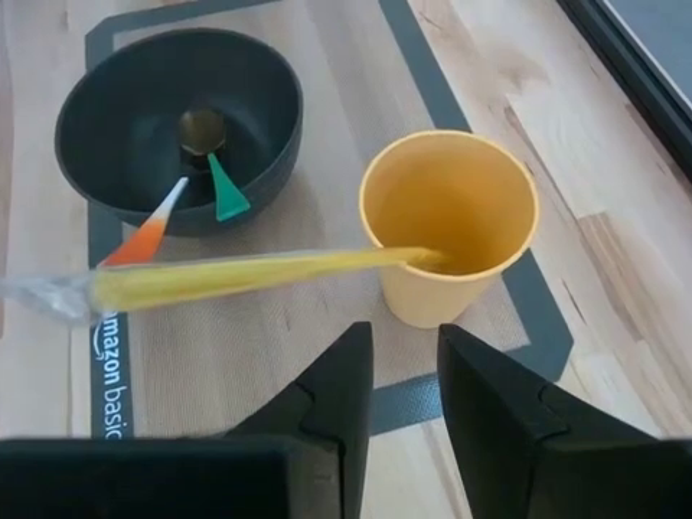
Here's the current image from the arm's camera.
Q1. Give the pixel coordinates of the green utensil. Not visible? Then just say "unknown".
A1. (227, 191)

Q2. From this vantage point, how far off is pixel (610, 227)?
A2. 31.6 centimetres

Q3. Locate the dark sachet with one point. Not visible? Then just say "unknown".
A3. unknown

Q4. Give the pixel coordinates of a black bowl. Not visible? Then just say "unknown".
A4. (137, 137)

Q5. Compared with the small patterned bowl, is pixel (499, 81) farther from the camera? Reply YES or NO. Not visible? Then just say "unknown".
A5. unknown

